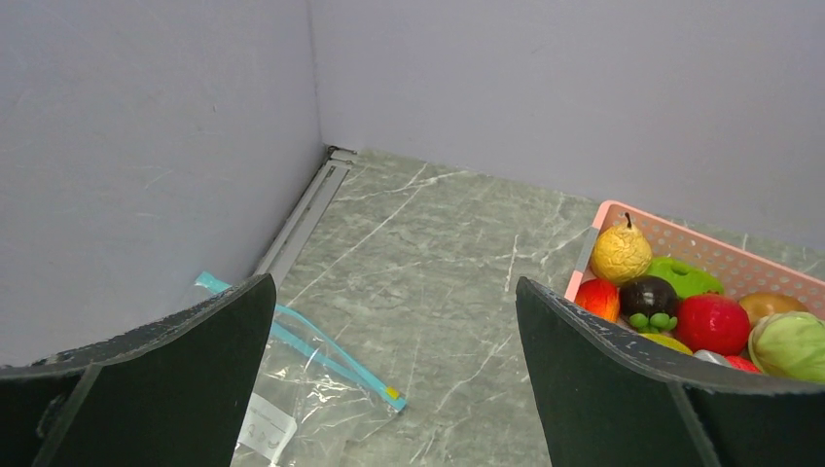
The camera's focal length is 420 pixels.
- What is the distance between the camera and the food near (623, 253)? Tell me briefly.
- Roughly 51.1 cm from the viewpoint.
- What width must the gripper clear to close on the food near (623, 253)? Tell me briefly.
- 7.4 cm
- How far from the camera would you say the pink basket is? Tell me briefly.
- I'd estimate 51.3 cm.
